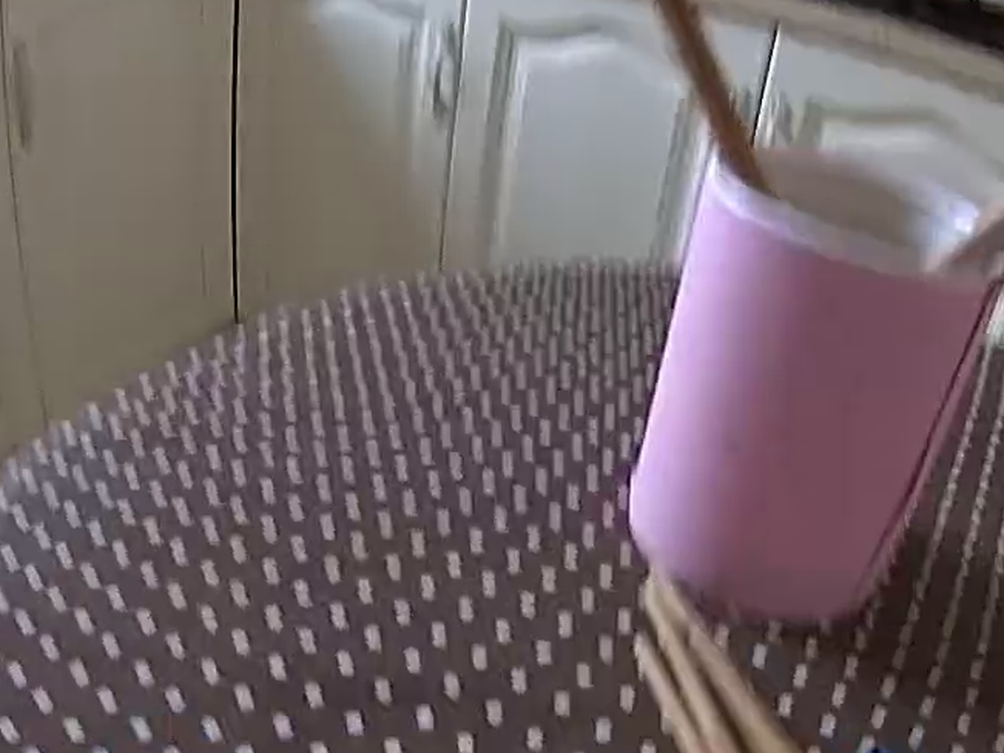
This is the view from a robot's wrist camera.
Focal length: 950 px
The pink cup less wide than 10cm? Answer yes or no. yes
